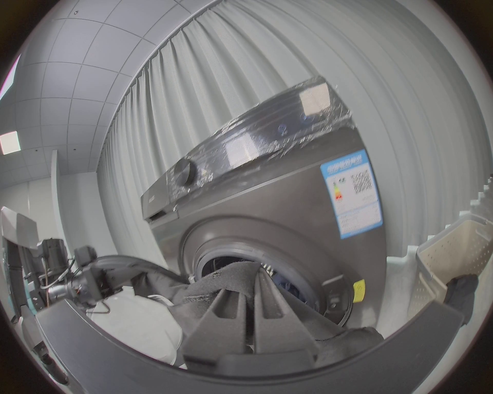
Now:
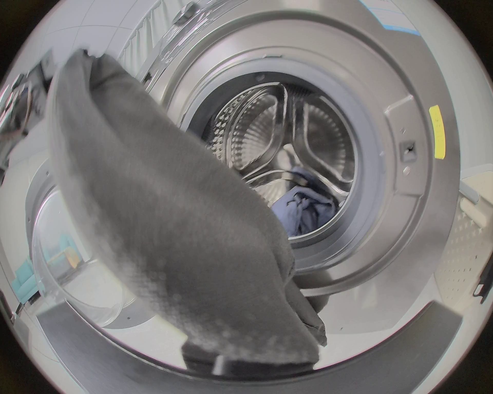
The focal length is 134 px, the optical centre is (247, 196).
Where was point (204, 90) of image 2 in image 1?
[215, 252]
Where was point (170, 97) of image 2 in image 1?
[187, 237]
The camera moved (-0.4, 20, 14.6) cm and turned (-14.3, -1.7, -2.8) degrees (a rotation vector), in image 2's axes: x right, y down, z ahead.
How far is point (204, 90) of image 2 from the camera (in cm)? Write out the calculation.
In image 1: (215, 252)
Lens distortion: too large to triangulate
Estimated depth ≈ 15.6 cm
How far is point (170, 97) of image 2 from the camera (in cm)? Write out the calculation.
In image 1: (187, 237)
Lens distortion: too large to triangulate
Estimated depth ≈ 19.2 cm
